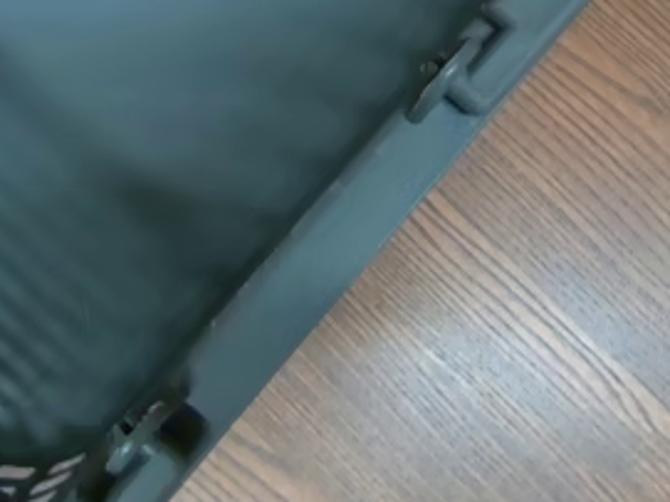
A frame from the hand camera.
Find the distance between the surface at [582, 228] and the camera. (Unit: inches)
Approx. 17 inches
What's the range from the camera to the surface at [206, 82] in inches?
Approx. 16 inches
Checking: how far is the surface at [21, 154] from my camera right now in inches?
Approx. 16 inches
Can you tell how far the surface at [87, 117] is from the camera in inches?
Approx. 16 inches
